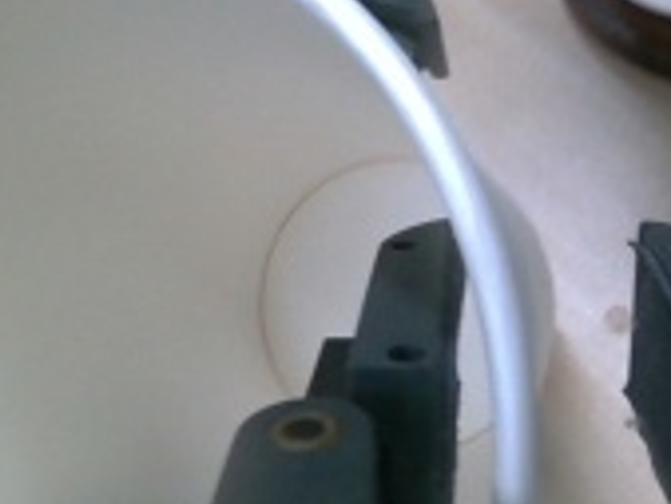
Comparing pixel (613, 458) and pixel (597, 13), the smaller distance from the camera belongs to pixel (613, 458).
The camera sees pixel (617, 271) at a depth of 0.178 m.
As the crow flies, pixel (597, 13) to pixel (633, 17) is 0.010 m.
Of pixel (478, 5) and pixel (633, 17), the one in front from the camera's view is pixel (633, 17).
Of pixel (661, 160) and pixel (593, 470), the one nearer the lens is pixel (593, 470).
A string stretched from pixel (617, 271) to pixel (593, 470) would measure 0.043 m.
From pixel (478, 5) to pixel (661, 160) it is 0.074 m.
